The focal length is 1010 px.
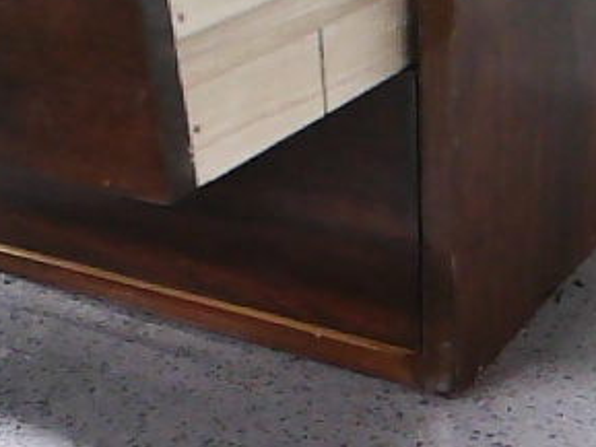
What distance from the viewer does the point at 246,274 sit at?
0.374 meters

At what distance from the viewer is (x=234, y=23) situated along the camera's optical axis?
0.235 metres

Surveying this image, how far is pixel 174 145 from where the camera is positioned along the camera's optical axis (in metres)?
0.224

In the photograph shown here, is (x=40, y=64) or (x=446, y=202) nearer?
(x=40, y=64)

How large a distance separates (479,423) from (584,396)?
0.039 metres

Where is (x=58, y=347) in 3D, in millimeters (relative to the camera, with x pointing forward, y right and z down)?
(400, -95, 49)

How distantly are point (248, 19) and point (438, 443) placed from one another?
15.4 centimetres

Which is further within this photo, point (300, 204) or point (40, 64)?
point (300, 204)

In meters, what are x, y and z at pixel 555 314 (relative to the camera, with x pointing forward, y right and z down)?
(0.388, 0.100, 0.035)

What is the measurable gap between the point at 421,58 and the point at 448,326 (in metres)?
0.089

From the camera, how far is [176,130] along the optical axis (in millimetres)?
224

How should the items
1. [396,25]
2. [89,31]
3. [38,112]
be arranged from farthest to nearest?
[396,25], [38,112], [89,31]

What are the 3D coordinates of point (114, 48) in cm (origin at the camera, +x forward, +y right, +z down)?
(21.9, -3.9, -3.7)

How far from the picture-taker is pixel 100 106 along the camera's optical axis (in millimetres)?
228

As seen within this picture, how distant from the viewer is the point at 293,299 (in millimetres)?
365

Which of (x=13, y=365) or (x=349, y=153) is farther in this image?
(x=13, y=365)

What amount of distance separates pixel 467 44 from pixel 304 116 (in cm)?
6.4

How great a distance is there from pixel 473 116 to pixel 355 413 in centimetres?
10.7

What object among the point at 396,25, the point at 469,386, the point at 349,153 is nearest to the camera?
the point at 396,25

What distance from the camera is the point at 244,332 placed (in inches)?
15.06

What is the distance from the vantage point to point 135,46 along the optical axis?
21.5cm

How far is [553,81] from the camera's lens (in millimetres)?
358

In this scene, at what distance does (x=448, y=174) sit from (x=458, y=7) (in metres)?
0.050
